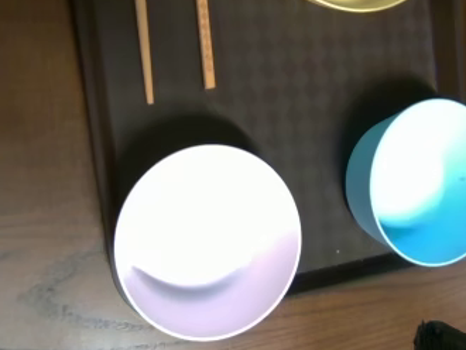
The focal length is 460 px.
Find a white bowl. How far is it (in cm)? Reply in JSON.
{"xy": [206, 240], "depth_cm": 32.4}
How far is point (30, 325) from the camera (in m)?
0.300
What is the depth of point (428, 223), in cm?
36.5
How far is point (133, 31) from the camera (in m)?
0.304
